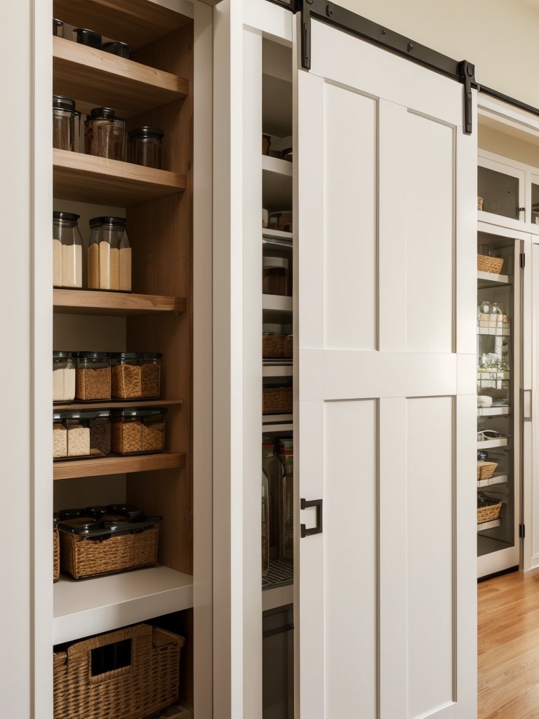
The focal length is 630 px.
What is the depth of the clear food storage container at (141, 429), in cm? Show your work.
Edges: (111, 433), (165, 433)
Actual size ≈ 13.3 cm
Size in pixels = 165 - 111 = 54 px
Depth = focal length · actual size / size in pixels = 630 · 13.3 / 54 = 155.2 cm
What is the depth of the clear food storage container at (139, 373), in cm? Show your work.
Edges: (111, 376), (161, 376)
Actual size ≈ 12.5 cm
Size in pixels = 161 - 111 = 50 px
Depth = focal length · actual size / size in pixels = 630 · 12.5 / 50 = 157.5 cm
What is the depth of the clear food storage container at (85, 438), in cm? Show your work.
Edges: (53, 435), (111, 435)
Actual size ≈ 13.3 cm
Size in pixels = 111 - 53 = 58 px
Depth = focal length · actual size / size in pixels = 630 · 13.3 / 58 = 144.5 cm
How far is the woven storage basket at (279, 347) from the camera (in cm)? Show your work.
Edges: (262, 346), (292, 346)
Actual size ≈ 8.4 cm
Size in pixels = 292 - 262 = 30 px
Depth = focal length · actual size / size in pixels = 630 · 8.4 / 30 = 176.4 cm
